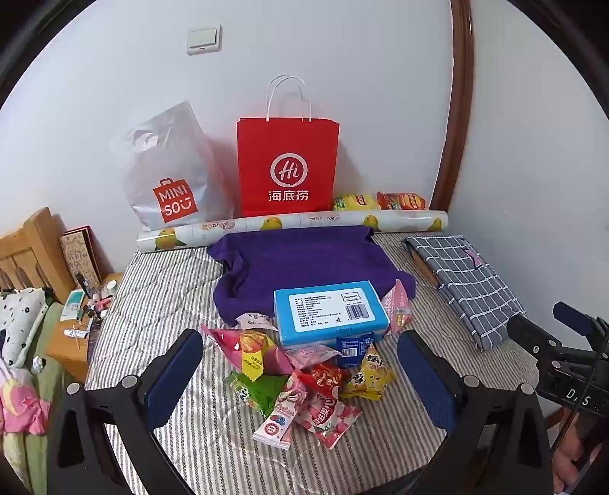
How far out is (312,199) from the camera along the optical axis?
1.866 ft

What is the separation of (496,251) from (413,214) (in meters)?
0.325

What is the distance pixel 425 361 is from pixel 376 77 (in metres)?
0.717

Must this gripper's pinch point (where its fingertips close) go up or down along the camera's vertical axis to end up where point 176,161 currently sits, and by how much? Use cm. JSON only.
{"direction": "up", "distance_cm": 24.7}

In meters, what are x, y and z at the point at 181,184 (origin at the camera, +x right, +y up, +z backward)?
(-0.259, 0.174, -0.441)

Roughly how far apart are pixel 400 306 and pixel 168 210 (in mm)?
515

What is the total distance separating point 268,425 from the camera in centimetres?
19.9

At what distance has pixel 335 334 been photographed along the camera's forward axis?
0.995ft

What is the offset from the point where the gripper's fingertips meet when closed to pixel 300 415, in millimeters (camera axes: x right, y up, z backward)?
(0, -149, -111)

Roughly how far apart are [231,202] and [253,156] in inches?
5.53

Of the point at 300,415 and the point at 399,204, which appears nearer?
the point at 300,415

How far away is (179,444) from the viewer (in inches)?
7.88

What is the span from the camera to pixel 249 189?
523mm

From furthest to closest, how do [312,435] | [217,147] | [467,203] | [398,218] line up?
[467,203]
[398,218]
[217,147]
[312,435]

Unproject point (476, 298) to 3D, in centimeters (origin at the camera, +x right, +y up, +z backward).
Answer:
(38.0, -7.4, -39.6)

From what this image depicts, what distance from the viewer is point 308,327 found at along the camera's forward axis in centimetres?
30.1

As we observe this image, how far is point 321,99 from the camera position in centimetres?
51.1

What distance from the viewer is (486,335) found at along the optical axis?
319 millimetres

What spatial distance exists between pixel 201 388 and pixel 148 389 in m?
0.263

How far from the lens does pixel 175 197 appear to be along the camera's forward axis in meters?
0.461

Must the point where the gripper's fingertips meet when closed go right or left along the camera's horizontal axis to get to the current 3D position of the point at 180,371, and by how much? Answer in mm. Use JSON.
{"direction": "left", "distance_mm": 49}

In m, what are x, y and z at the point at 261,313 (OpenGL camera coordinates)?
(-0.064, -0.079, -0.371)

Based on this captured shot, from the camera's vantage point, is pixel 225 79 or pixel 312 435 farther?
pixel 225 79

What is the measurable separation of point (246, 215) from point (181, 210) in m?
0.164

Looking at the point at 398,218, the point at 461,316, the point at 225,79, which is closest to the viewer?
the point at 461,316

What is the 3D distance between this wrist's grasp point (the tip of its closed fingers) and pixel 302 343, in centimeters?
18.1

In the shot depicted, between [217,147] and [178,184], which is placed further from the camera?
[217,147]
